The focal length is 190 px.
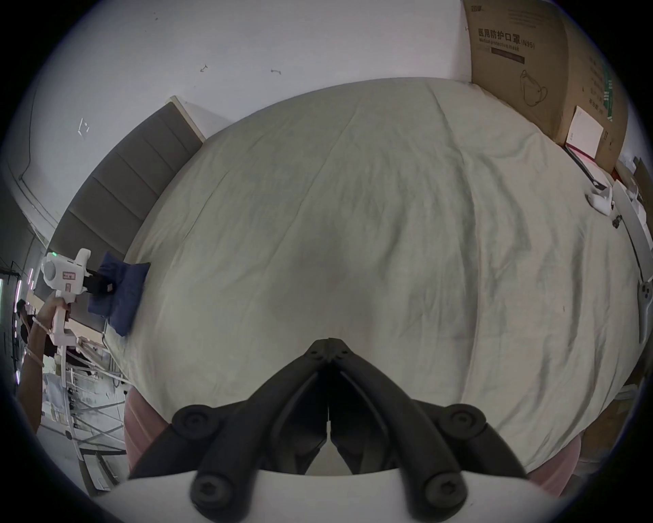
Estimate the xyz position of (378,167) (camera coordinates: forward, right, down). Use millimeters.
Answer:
(257, 77, -140)

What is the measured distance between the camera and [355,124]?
352 mm

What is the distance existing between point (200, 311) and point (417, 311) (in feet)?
0.864

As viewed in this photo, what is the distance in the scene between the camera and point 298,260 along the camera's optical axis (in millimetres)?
216

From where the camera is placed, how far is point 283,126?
0.467 metres

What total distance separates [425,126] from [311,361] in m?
0.427

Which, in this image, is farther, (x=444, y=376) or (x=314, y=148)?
(x=314, y=148)

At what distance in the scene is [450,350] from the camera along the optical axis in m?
0.129

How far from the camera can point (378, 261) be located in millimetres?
188

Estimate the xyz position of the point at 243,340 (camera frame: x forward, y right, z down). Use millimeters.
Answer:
(186, -89, 85)

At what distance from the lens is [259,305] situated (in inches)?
7.97

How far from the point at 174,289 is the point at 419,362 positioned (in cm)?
36.3

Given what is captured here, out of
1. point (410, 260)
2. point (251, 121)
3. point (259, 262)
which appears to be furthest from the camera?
point (251, 121)

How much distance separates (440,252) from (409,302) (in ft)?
0.204

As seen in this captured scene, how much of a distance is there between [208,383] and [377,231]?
10.36 inches

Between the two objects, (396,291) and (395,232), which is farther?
(395,232)

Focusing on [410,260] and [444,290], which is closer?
[444,290]

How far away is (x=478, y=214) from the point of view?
0.580ft

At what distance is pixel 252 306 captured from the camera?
0.668 feet

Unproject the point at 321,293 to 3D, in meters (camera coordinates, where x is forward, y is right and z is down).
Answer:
(0.189, -0.005, 0.031)

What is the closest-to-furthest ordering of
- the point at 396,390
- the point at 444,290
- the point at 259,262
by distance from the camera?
the point at 396,390
the point at 444,290
the point at 259,262

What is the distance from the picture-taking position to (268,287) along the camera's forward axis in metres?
0.210

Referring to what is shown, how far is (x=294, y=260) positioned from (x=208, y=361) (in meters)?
0.163
